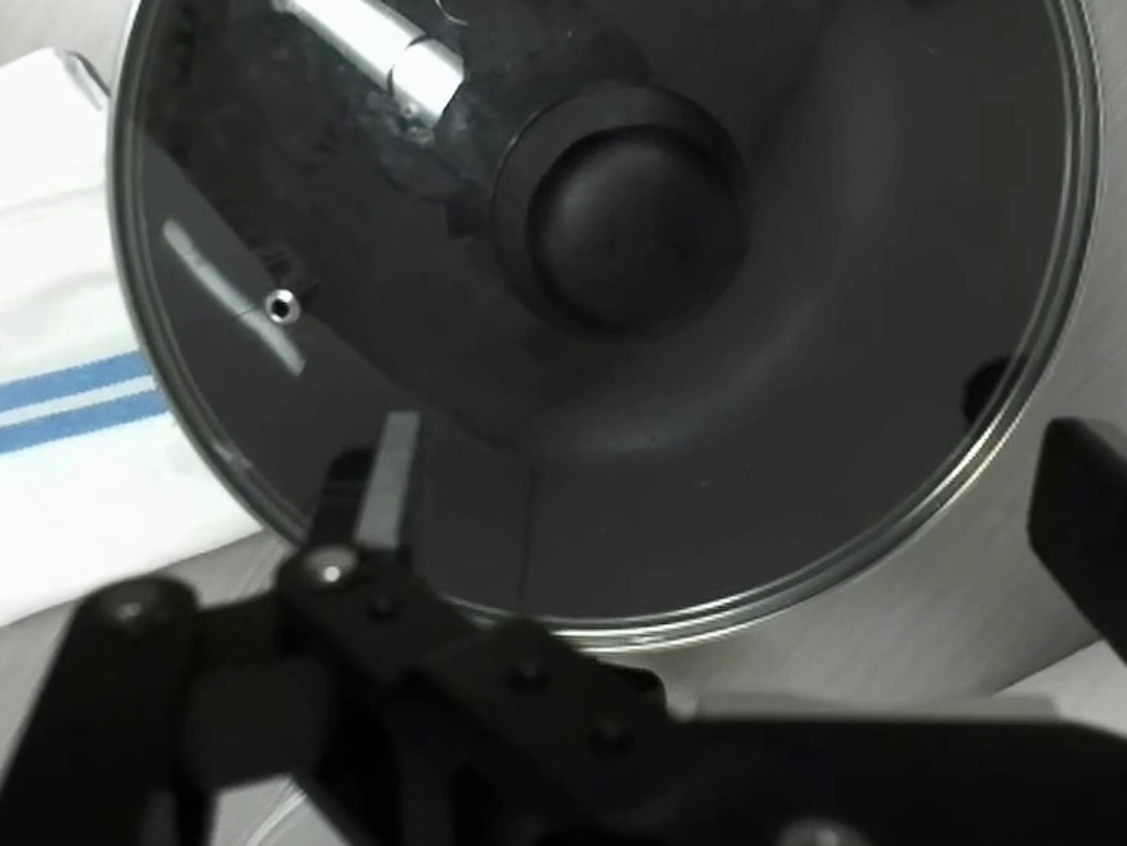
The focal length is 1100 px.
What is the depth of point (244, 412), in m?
0.294
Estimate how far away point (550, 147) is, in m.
0.237
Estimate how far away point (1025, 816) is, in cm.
8.6
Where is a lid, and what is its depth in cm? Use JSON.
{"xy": [606, 132], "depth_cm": 23.0}
